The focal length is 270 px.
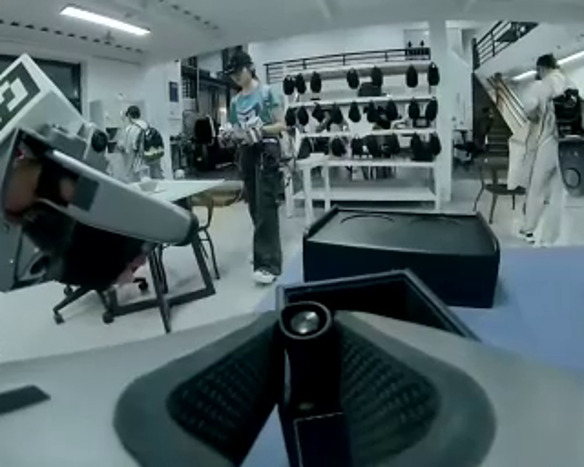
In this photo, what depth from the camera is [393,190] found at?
3565 millimetres

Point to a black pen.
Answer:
[309, 374]

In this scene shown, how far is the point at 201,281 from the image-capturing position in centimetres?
197.8

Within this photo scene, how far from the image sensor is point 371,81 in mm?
2822

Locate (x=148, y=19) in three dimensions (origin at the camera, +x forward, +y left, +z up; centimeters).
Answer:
(274.4, 199.9, 272.1)

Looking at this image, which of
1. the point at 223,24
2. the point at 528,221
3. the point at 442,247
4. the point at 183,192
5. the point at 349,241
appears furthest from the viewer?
the point at 223,24

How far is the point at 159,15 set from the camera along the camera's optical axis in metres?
2.481

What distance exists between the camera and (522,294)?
295 mm

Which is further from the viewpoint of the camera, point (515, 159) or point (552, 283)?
point (515, 159)

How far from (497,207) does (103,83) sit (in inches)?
238.79

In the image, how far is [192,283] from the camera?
1970 millimetres

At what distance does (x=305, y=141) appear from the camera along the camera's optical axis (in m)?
3.334

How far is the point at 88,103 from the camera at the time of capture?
11.189 ft

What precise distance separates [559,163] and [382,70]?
7.053ft

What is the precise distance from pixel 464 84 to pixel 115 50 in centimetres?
617.6

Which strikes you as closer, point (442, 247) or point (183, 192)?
point (442, 247)

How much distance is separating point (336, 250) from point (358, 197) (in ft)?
10.837

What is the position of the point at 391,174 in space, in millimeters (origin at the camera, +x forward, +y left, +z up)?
(4196, -1611, 921)
